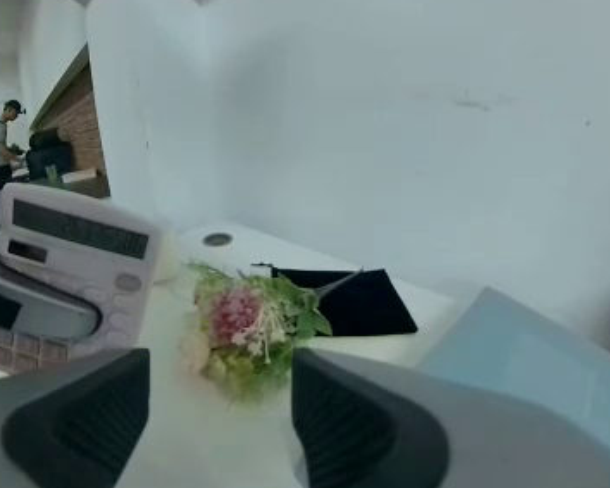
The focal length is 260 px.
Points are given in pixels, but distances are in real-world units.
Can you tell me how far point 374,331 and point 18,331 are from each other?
36.8 cm

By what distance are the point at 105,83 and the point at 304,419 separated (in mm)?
898

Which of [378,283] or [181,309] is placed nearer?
[181,309]

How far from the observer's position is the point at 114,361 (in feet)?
0.228

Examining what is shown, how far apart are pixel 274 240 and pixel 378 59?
39.9 centimetres

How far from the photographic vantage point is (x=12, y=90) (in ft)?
7.120

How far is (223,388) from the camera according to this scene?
0.250 metres

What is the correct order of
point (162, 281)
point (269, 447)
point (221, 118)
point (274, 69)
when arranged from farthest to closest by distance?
point (221, 118), point (274, 69), point (162, 281), point (269, 447)

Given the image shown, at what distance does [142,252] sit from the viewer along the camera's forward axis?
0.136 m

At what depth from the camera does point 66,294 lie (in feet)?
0.368

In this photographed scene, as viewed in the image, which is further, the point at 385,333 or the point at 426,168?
the point at 426,168

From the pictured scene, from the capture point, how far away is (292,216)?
0.582 m

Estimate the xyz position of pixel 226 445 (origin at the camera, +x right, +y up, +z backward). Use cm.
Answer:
(-5.7, -18.4, -19.8)

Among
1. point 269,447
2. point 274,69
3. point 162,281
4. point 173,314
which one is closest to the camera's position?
point 269,447

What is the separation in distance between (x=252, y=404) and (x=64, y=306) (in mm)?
204

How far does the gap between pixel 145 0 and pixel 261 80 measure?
1.130 feet

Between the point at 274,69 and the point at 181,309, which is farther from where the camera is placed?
the point at 274,69

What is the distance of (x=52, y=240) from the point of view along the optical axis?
0.102 metres

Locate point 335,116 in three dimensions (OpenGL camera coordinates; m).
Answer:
(0.064, 0.229, -0.455)

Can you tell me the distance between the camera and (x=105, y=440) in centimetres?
5.5

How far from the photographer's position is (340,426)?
0.075m

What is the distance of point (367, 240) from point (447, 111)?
25.3cm

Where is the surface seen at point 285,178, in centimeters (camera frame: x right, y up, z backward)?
(-3.9, 14.2, -55.9)
